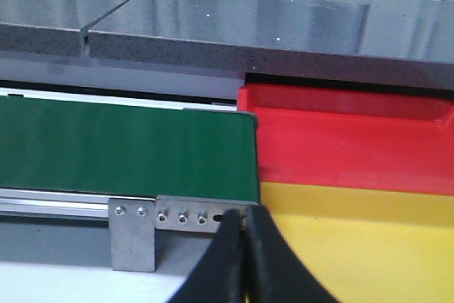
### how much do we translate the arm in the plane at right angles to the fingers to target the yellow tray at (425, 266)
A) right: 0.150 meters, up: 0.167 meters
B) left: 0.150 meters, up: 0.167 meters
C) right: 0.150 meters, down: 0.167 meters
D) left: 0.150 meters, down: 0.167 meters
C

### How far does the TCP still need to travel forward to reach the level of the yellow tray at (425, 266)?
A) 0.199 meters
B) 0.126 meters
A

